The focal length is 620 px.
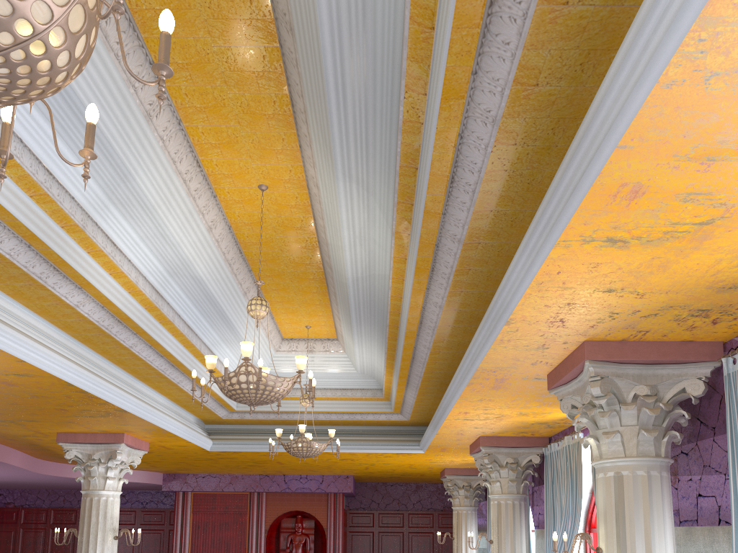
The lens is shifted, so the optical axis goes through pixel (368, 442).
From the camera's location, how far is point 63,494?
727 inches

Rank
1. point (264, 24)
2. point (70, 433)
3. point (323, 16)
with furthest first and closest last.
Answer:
point (70, 433) → point (264, 24) → point (323, 16)

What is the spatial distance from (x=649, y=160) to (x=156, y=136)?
3.73 metres

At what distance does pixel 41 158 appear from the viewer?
4.23 meters

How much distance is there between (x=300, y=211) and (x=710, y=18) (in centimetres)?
483

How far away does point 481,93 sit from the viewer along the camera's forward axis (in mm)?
2946

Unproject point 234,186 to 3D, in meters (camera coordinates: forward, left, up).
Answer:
(5.74, 1.25, 2.38)

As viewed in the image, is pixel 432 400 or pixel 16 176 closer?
pixel 16 176

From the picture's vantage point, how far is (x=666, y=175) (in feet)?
8.34

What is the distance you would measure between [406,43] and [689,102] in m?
1.48

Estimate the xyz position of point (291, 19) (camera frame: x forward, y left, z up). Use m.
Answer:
(3.59, 0.45, 2.46)

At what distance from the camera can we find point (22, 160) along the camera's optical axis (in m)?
4.03

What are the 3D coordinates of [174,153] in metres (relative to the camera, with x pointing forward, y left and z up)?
(4.99, 1.57, 2.34)

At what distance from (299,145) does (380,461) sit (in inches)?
328

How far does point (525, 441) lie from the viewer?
371 inches

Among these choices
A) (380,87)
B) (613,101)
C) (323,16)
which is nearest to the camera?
(613,101)

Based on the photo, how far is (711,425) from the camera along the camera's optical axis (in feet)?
16.1

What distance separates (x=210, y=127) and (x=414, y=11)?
2.61m

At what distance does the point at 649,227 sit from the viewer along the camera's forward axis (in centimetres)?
298

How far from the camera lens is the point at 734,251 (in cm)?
322

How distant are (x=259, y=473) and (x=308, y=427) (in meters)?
4.46

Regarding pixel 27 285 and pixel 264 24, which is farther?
pixel 27 285
